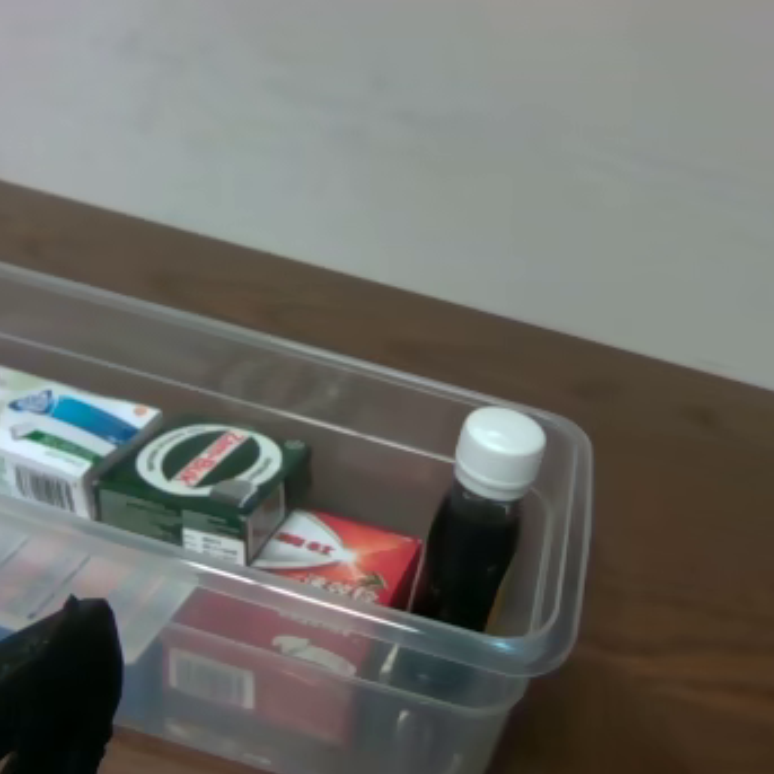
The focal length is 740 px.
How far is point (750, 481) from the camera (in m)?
0.48
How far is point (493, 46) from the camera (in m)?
0.54
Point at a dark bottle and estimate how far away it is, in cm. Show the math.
Pixel: (499, 443)
Opposite edges: (441, 505), (517, 527)
Span in pixels = √((517 - 441)² + (527 - 505)²) = 79 px
Real span ≈ 2.8 cm
Depth = focal length · real span / span in pixels = 740 · 2.8 / 79 = 26.2 cm
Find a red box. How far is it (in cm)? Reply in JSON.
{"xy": [335, 553], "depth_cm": 29.1}
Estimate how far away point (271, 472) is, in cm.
29.3
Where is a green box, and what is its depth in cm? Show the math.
Pixel: (204, 488)
Opposite edges: (121, 458), (290, 509)
Span in pixels = √((290 - 121)² + (509 - 458)²) = 177 px
Real span ≈ 6.7 cm
Depth = focal length · real span / span in pixels = 740 · 6.7 / 177 = 28.0 cm
